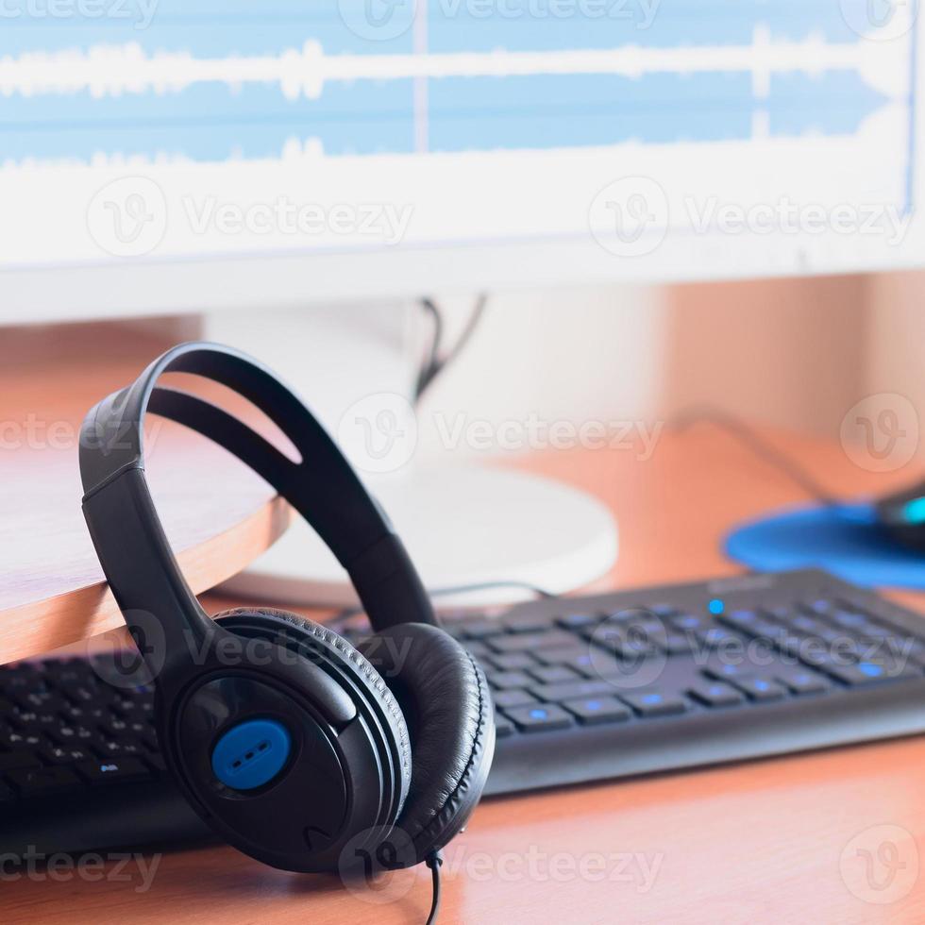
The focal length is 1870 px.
How much deeper does the spot at pixel (x=557, y=431) sit in the image than the black headphones at (x=288, y=671)? No need to be exact. Say it as you would aloud.
Answer: Seven hundred eighty-four millimetres
What depth does the camera see the headphone headband at (x=290, y=479) at? No need to be exact. Say it as you would aloud.
Answer: Seven hundred twelve millimetres
Is the headphone ear cushion at (x=437, y=727) less than 440 millimetres from the camera? Yes or no?
Answer: No
